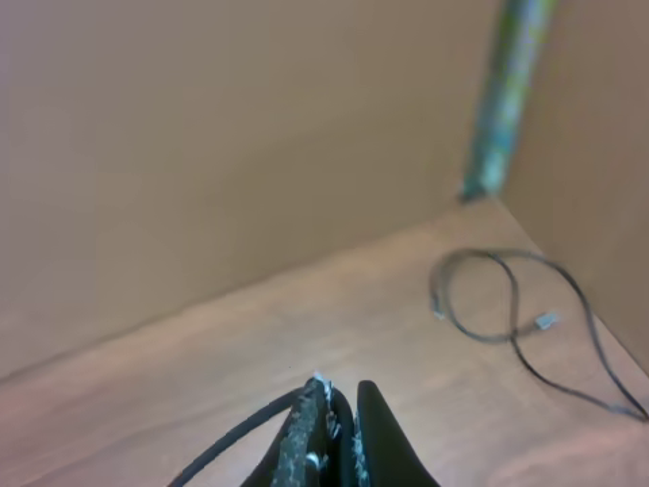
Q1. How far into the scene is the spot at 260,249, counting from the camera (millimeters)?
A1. Somewhere near 647 mm.

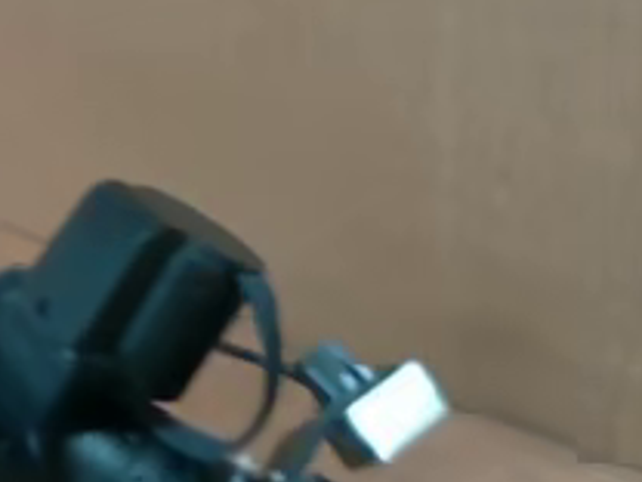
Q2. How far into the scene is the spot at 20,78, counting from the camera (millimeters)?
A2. Somewhere near 801 mm.

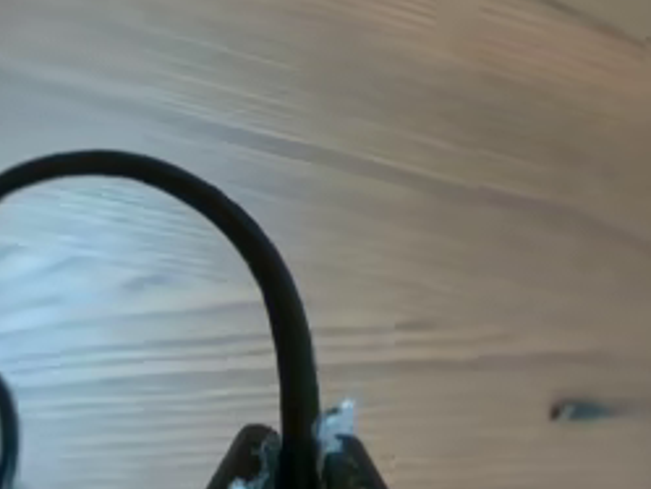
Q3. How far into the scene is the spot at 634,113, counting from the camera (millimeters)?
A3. Somewhere near 679 mm.

